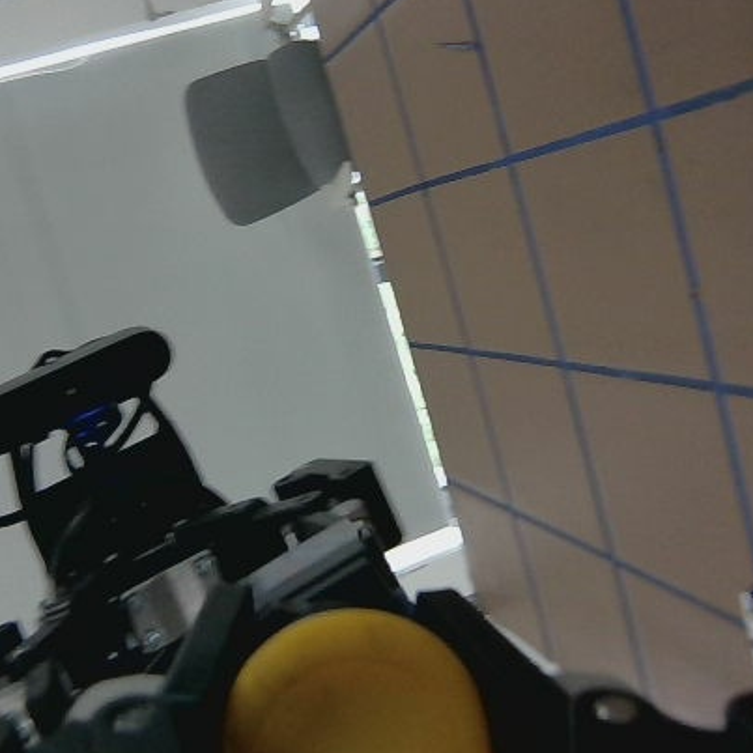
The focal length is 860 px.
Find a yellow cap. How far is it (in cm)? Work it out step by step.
Position in the image: (354, 686)
Edge pixels: (232, 689), (475, 689)
Size in the image = 475 − 232 = 243 px
Physical size ≈ 3.5 cm
Depth = focal length × physical size ÷ size in the image = 860 × 3.5 ÷ 243 = 12.4 cm
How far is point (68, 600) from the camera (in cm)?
26.6
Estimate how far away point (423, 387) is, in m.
1.448
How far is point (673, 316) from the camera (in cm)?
77.5
